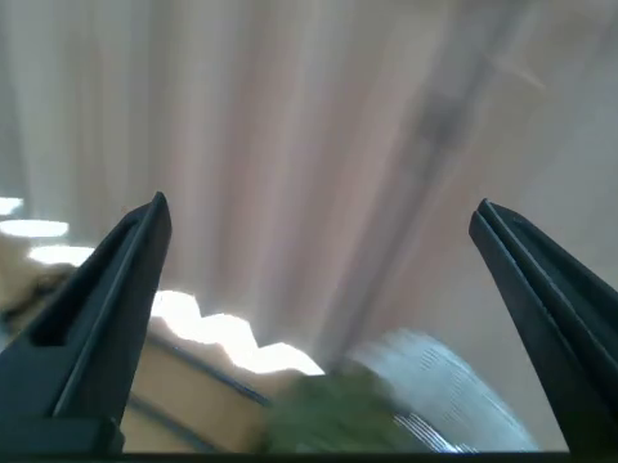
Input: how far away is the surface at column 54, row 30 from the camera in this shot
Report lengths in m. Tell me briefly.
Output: 0.722 m, roughly.
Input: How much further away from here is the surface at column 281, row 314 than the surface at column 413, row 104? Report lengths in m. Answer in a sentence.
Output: The surface at column 281, row 314 is 0.372 m farther back.
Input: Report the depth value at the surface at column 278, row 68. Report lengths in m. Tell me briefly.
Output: Looks like 0.698 m.
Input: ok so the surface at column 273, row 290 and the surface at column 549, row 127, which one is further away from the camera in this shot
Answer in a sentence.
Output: The surface at column 273, row 290 sits farther back.
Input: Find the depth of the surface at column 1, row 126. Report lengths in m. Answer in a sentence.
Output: That's 0.920 m.
